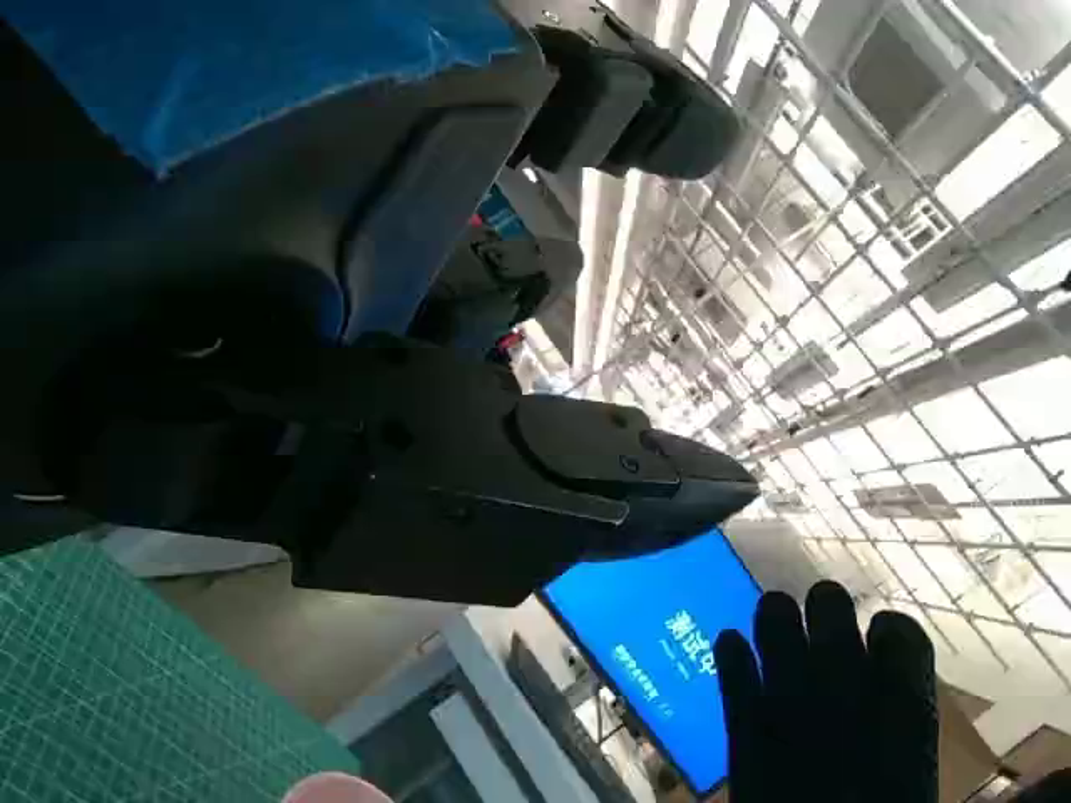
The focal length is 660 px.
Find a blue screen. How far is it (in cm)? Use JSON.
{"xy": [678, 661], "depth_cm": 119.1}
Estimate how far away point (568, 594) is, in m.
1.142
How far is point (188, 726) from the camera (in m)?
0.380
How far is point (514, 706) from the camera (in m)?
1.015
